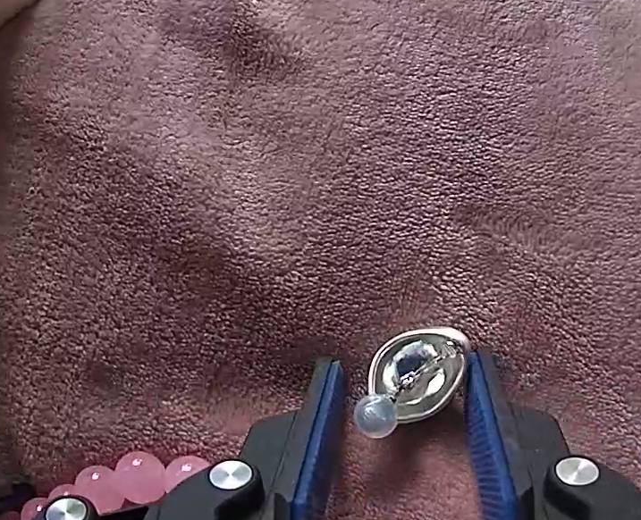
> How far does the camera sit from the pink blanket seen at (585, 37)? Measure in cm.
12.2 centimeters
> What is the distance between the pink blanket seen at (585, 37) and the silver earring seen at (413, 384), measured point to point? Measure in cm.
9.7 centimeters
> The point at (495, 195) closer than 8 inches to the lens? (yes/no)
yes
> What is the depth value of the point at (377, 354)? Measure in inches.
4.6 inches
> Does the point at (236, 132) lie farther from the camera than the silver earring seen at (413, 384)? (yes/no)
yes
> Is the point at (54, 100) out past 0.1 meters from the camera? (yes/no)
yes
